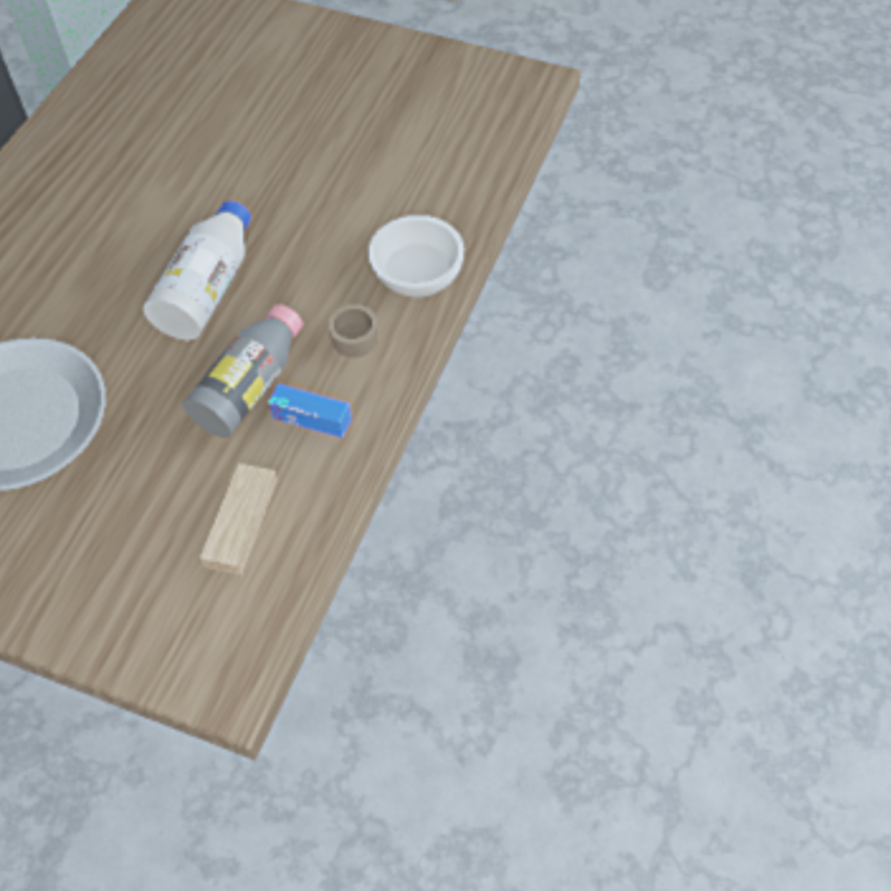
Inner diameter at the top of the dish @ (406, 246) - 0.076m
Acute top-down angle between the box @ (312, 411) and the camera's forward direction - 69°
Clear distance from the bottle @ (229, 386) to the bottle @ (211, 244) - 0.036m
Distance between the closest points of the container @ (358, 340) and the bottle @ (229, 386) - 0.023m
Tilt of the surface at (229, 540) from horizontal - 1°
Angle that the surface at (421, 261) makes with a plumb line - 90°
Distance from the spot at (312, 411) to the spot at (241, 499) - 0.094m
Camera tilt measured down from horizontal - 58°
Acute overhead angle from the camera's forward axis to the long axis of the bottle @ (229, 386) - 31°
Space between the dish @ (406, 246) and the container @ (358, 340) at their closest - 0.032m
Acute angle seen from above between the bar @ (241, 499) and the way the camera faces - 16°
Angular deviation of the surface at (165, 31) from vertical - 90°
